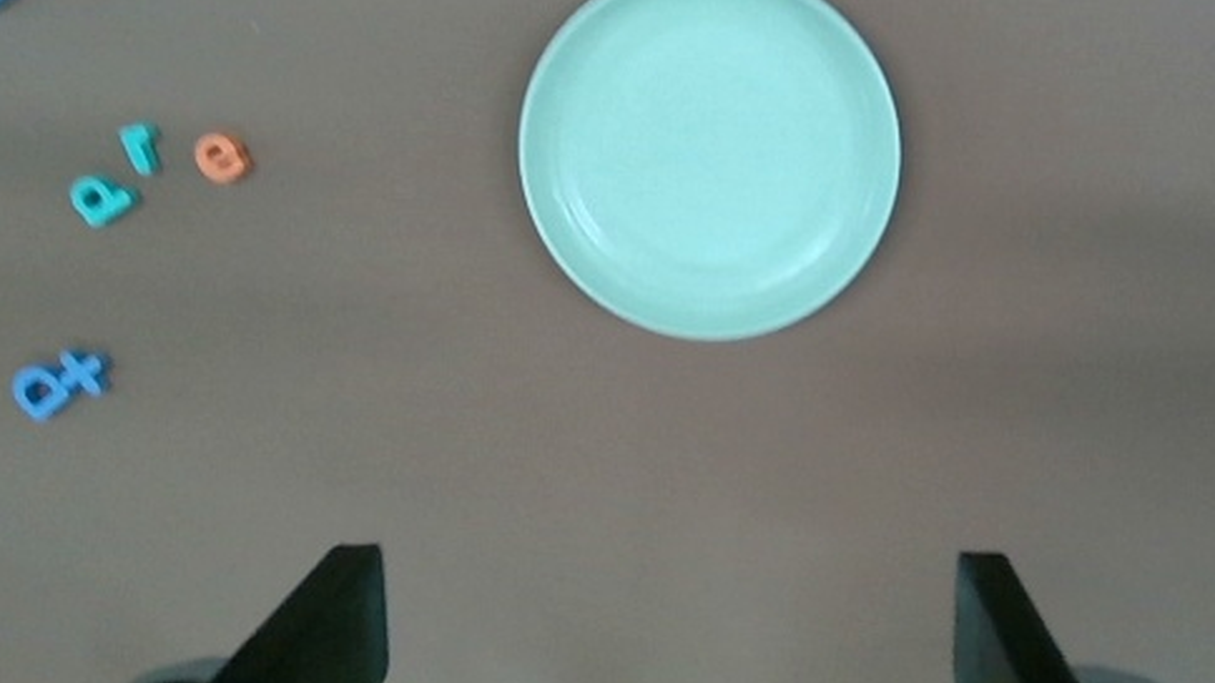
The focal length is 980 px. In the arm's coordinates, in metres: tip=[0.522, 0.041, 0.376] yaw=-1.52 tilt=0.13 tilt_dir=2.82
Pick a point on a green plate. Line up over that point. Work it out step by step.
Green plate: pixel (706, 116)
Spot straight below the gripper: (749, 169)
Error right in the picture ≈ -0.023 m
Error up in the picture ≈ 0.029 m
Picture right, in the arm's axes = (cos(yaw), sin(yaw)) = (cos(-1.52), sin(-1.52)) = (0.051, -0.999)
Picture up, in the arm's axes = (-sin(yaw), cos(yaw)) = (0.999, 0.051)
Move = error right · picture right + error up · picture up = -0.023 · (0.051, -0.999) + 0.029 · (0.999, 0.051) = (0.028, 0.024) m
New position = tip + move = (0.522, 0.041) + (0.028, 0.024) = (0.550, 0.065) m
Distance to move = √(0.028² + 0.024²) = 0.037 m
Already lined up (within 0.02 m)? 0.037 ≥ 0.02, so no
